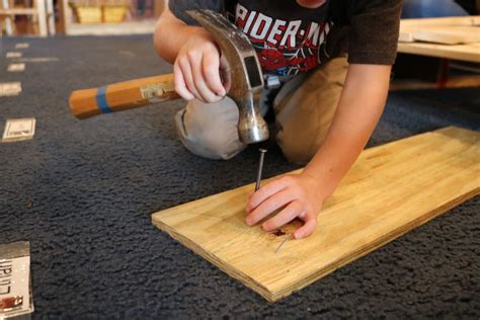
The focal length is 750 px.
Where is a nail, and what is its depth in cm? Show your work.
Location: (260, 168)
Endpoints: (256, 190), (263, 149)
Size in pixels = √((263 - 256)² + (190 - 149)²) = 42 px
Actual size ≈ 4.3 cm
Depth = focal length × actual size / size in pixels = 750 × 4.3 / 42 = 76.8 cm
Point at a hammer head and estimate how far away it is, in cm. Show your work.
Location: (238, 73)
Endpoints: (217, 12), (262, 140)
Size in pixels = √((262 - 217)² + (140 - 12)²) = 136 px
Actual size ≈ 13.2 cm
Depth = focal length × actual size / size in pixels = 750 × 13.2 / 136 = 72.8 cm
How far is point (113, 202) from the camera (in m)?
0.87
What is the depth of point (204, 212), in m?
0.81
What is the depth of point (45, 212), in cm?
84.2
